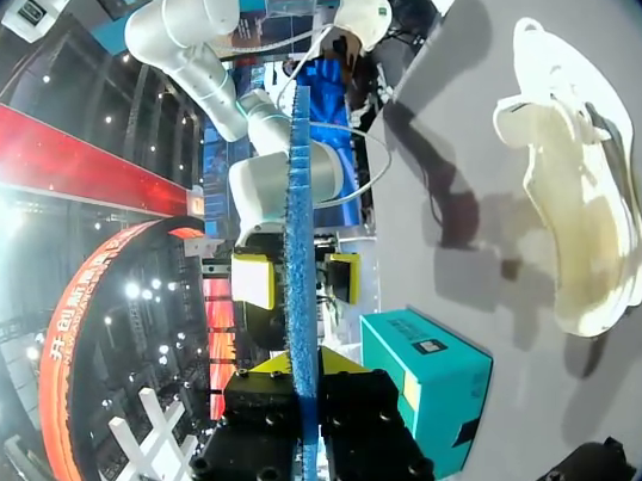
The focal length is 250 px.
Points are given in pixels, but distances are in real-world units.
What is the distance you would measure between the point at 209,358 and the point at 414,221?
6.979 meters

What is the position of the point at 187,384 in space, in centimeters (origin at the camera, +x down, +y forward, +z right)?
(366.6, 507.7, -346.3)

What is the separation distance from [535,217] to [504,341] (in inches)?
7.45

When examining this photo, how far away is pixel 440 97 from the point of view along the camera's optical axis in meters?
0.398

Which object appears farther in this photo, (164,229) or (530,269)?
(164,229)

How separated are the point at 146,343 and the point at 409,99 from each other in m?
5.994

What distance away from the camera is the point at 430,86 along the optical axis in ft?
1.392

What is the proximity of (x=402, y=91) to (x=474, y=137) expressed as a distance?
316mm

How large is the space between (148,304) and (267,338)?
19.245 feet

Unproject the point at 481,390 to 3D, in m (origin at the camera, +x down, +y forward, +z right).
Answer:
(0.243, 0.299, 0.266)

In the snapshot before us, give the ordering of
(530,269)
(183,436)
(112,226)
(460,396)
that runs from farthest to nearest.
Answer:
(183,436), (112,226), (460,396), (530,269)

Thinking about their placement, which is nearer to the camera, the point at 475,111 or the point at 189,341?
the point at 475,111

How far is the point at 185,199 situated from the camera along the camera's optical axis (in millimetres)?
5761

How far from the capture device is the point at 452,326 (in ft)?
1.427

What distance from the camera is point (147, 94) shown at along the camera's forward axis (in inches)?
168.01

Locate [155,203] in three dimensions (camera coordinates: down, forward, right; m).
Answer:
(-0.856, 4.605, -3.575)

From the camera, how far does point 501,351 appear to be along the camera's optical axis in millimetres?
285

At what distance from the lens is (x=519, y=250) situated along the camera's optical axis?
0.864 ft

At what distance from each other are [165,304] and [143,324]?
0.880 metres

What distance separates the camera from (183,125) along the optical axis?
5.907 meters

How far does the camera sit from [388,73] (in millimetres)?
2039

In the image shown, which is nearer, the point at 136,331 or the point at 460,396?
the point at 460,396

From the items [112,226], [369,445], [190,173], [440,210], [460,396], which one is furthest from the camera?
[190,173]
